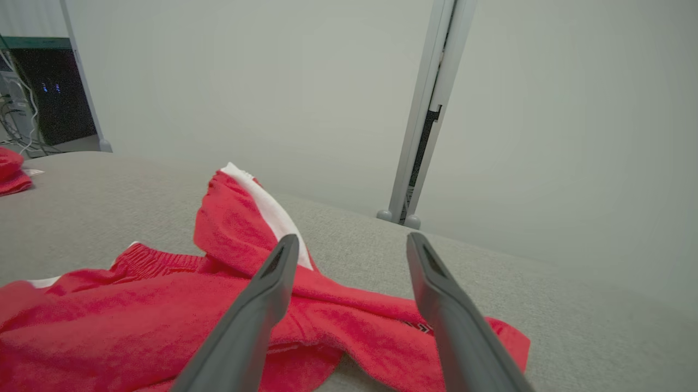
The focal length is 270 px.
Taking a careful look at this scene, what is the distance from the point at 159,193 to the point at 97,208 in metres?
0.069

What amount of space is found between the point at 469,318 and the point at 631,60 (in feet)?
2.079

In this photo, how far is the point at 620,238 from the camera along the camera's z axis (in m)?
0.542

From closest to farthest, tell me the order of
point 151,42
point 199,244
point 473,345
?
1. point 473,345
2. point 199,244
3. point 151,42

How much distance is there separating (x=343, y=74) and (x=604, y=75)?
475 millimetres

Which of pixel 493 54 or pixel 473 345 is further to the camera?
pixel 493 54

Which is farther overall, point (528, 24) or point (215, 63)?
point (215, 63)

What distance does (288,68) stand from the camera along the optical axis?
23.67 inches

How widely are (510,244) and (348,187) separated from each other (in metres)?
0.415

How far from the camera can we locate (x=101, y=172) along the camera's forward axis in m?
0.405

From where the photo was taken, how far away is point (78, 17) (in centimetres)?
69.3

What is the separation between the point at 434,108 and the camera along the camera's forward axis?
55.8 cm

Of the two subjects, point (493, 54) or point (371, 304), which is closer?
point (371, 304)

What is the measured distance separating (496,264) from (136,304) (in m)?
0.358

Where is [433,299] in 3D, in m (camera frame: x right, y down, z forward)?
(0.025, 0.024, 0.079)

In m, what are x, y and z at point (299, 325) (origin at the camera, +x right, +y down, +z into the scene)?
(-0.028, 0.061, 0.151)

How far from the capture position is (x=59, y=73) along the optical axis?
4.097ft

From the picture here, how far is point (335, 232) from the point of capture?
334 millimetres

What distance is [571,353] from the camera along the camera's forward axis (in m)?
0.222

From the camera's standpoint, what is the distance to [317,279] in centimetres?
17.7

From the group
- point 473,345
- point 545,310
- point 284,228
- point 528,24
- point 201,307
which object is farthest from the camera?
point 528,24

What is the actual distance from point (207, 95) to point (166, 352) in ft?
2.433

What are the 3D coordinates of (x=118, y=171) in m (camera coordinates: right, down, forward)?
(-0.369, -0.075, 0.419)
